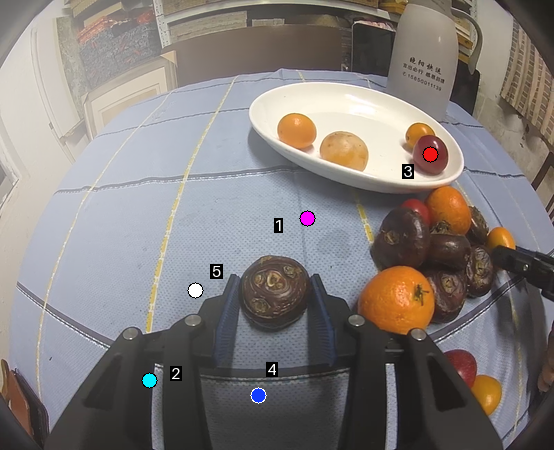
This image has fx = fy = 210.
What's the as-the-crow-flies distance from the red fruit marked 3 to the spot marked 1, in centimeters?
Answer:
14.1 cm
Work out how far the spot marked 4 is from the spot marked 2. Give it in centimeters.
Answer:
6.3 cm
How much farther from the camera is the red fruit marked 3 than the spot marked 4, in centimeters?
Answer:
6.5 cm
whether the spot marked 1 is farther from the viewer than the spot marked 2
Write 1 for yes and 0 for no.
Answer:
1
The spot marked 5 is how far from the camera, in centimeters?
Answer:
13.0 cm
